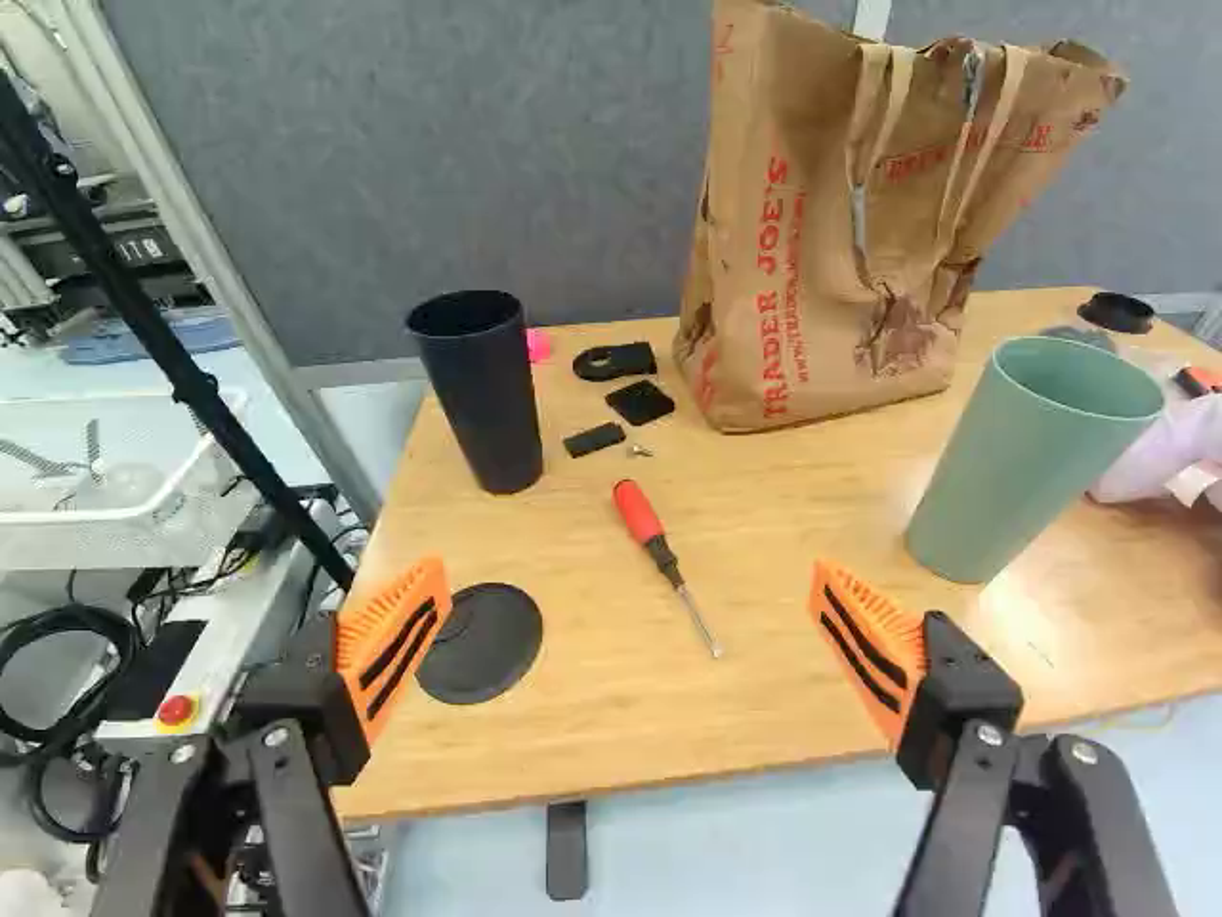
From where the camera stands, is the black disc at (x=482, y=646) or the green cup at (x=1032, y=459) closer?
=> That's the green cup.
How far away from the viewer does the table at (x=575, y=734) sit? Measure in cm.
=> 28.5 centimeters from the camera.
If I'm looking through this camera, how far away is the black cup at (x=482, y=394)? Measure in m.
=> 0.363 meters from the camera.
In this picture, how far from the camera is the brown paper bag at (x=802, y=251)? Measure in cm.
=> About 42.6 centimeters from the camera.
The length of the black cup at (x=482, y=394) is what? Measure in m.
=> That's around 0.181 meters.
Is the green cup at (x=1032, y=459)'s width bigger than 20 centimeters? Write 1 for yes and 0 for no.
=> 0
